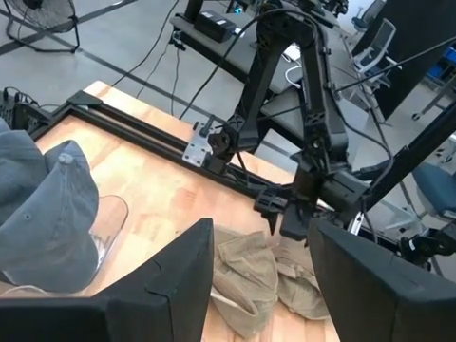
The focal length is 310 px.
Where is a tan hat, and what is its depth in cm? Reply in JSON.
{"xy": [299, 294], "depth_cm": 61.1}
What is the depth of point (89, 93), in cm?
78.7
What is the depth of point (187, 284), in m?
0.07
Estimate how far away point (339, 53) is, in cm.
469.6
